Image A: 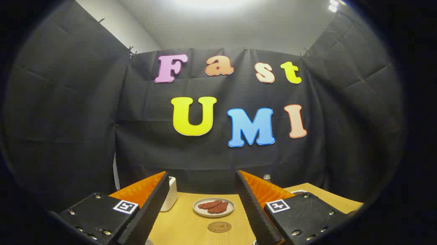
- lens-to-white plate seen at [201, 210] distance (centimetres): 49.5
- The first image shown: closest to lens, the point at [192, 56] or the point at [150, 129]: point at [150, 129]
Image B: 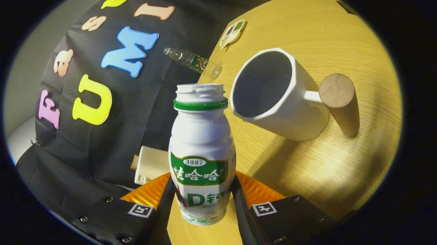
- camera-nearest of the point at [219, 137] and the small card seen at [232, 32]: point at [219, 137]
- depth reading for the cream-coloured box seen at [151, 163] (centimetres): 41.2
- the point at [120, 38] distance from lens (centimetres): 50.0
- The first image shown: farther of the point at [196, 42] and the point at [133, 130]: point at [196, 42]
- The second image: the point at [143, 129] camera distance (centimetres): 69.3
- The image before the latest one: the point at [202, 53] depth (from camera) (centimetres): 99.8
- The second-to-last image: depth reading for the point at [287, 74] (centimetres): 98.6
